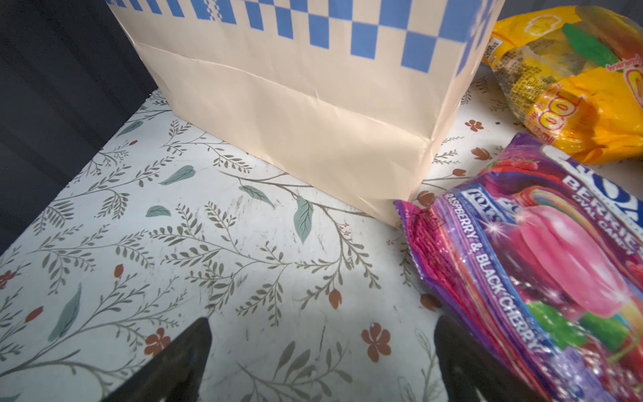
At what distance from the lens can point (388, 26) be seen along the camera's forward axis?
0.087m

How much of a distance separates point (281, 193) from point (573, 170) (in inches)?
7.91

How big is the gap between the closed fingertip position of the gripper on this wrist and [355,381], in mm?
46

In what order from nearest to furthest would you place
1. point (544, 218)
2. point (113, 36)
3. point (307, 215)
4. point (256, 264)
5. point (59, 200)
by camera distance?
point (544, 218), point (256, 264), point (307, 215), point (59, 200), point (113, 36)

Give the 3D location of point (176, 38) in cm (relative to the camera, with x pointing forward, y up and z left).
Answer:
(17.4, 11.8, 11.2)

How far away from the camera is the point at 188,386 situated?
3.19 inches

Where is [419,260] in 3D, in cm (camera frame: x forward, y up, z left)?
(12.4, -3.1, -5.4)

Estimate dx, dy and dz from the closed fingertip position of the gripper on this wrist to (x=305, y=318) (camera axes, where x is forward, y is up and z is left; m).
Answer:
(0.041, -0.015, 0.009)

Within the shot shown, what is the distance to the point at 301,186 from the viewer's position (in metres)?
0.197

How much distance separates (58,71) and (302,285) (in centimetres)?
34.6

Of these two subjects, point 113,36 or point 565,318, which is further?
point 113,36

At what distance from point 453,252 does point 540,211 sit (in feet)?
0.168

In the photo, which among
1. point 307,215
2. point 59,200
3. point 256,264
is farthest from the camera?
point 59,200

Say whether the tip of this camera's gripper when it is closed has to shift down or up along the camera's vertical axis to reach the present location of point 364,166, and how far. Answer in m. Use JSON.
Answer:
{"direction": "up", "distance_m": 0.071}

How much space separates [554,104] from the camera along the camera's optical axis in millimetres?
176

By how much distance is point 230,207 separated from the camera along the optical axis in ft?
0.618

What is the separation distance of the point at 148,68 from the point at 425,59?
26.8 centimetres

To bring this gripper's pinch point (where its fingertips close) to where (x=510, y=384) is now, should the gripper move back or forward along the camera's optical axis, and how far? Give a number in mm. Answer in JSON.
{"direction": "back", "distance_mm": 33}

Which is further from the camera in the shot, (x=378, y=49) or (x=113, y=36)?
(x=113, y=36)

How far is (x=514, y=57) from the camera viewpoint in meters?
0.196

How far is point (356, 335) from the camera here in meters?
0.128

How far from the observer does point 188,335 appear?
0.081m

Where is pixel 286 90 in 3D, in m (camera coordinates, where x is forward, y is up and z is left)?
(0.143, 0.066, 0.022)

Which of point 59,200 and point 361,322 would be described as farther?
point 59,200

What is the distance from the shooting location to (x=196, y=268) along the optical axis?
0.519 feet

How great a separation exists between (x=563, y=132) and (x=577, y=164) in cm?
5.0

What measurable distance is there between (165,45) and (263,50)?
11.8 cm
